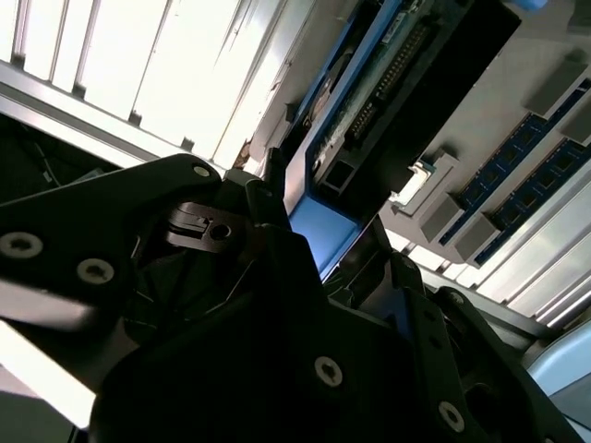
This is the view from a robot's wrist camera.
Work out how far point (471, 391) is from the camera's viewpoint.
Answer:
92mm.
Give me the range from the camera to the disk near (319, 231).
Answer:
118mm.
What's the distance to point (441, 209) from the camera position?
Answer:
277mm.
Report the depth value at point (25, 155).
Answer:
1140mm.
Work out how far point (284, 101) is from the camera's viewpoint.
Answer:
249mm.
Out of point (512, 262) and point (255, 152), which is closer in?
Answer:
Point (255, 152).
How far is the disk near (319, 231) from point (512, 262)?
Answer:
276mm.
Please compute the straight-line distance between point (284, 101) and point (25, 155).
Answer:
1232mm.
